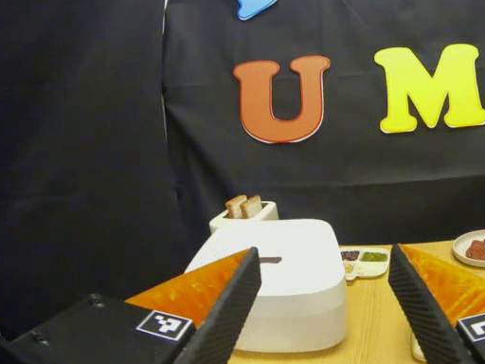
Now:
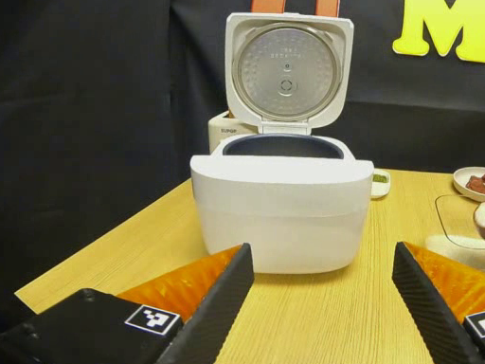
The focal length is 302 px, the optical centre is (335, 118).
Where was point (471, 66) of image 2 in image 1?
[462, 132]
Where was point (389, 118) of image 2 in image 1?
[387, 197]
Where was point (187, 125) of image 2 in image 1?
[196, 220]
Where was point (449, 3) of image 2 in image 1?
[431, 71]
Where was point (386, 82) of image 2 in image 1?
[380, 162]
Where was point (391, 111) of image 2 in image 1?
[390, 188]
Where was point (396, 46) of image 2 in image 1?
[384, 126]
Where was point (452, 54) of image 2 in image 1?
[441, 124]
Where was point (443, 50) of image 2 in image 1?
[432, 122]
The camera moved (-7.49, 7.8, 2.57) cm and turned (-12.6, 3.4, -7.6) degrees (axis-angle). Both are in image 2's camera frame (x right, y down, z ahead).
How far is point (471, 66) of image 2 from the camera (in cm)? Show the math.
Same point in image 1: (462, 132)
Lens distortion: too large to triangulate
Depth ≈ 82.6 cm
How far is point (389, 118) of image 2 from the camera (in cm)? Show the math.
Same point in image 1: (387, 197)
Lens distortion: too large to triangulate
Depth ≈ 87.2 cm
